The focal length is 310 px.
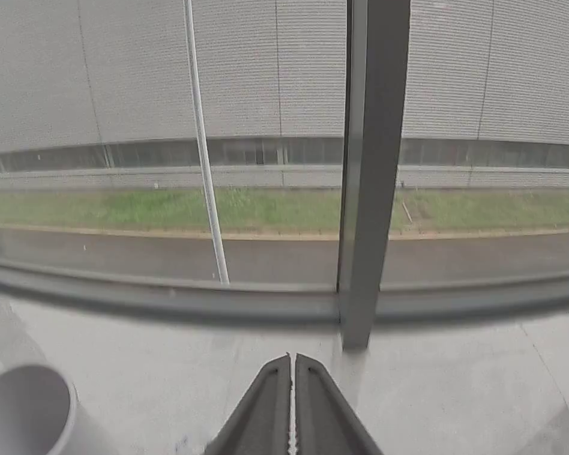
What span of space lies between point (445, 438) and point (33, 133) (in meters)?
1.235

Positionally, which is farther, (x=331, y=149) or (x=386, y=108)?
(x=331, y=149)

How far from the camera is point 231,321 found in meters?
0.830

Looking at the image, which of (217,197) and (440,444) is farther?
(217,197)

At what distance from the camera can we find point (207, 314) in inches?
32.54

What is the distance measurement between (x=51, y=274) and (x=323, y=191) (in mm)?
964

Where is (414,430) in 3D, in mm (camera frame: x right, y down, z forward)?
(268, 431, 565)

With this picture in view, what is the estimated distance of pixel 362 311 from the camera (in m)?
0.677

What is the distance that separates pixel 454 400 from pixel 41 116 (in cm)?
122.8

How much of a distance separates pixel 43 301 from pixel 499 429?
133.0cm

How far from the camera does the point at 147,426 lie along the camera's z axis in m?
0.588

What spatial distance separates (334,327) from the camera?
812mm

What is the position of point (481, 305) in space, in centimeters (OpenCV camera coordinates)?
(54.5, 22.8, 77.2)

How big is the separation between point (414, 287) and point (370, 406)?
369 millimetres

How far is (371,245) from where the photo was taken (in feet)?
1.914

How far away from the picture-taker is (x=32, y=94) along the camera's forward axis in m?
0.622

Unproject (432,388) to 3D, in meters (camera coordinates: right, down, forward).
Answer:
(0.337, 0.377, 0.639)

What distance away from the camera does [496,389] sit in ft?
1.992

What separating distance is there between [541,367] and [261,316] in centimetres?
75.0

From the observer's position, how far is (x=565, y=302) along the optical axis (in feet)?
2.495
